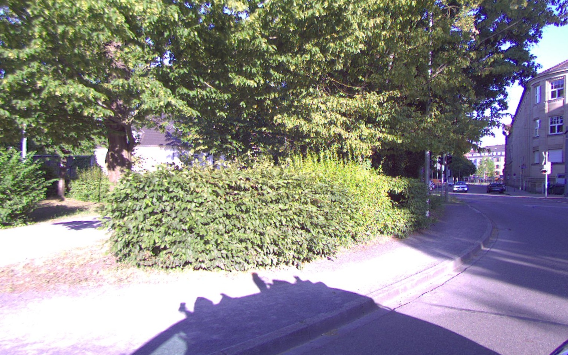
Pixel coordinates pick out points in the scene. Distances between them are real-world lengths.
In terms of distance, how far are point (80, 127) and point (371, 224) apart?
587 cm

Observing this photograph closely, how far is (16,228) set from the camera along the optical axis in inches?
353

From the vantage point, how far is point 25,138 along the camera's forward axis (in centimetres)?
524

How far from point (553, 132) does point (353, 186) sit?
56564mm

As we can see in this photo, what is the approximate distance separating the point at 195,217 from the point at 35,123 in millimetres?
2562

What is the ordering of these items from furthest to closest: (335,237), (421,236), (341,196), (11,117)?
(421,236), (335,237), (341,196), (11,117)

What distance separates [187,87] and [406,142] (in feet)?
22.8

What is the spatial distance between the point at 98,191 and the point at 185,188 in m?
1.20

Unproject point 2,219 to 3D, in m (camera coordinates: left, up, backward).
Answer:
(7.13, -1.04, -8.91)

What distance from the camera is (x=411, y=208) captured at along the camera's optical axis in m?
9.66

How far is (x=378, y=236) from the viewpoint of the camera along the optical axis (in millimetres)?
8548

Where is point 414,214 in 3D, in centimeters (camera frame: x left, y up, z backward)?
(-321, -88, -948)

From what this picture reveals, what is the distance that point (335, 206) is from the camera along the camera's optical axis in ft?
21.7

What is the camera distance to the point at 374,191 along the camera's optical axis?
8.05 m

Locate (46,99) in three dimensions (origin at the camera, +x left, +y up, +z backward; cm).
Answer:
(296, 93, -442)

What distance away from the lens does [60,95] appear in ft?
14.5

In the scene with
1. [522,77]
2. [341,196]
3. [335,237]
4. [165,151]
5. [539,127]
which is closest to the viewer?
[341,196]

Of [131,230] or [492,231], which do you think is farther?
[492,231]

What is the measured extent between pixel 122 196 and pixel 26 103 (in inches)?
75.5

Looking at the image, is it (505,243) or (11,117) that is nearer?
(11,117)

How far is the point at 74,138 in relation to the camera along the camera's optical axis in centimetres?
603

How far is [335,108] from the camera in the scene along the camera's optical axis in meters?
10.7
